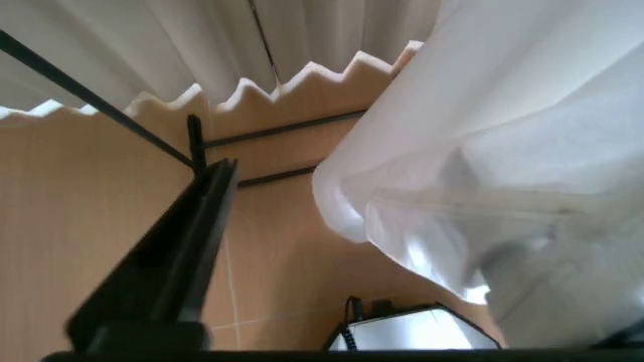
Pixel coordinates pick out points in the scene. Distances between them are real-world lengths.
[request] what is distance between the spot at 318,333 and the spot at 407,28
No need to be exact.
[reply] That's roughly 99 cm.
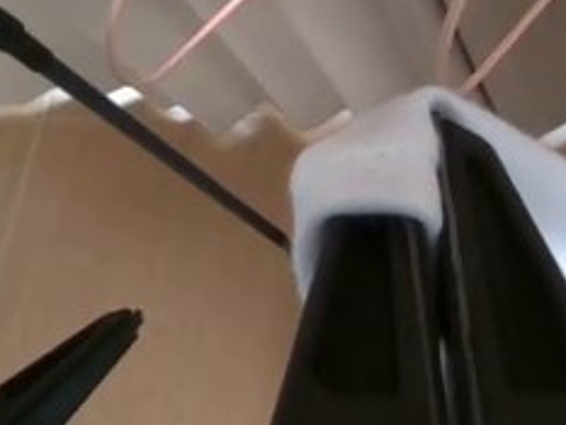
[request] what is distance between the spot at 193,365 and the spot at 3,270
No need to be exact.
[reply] That's roughly 57 cm.
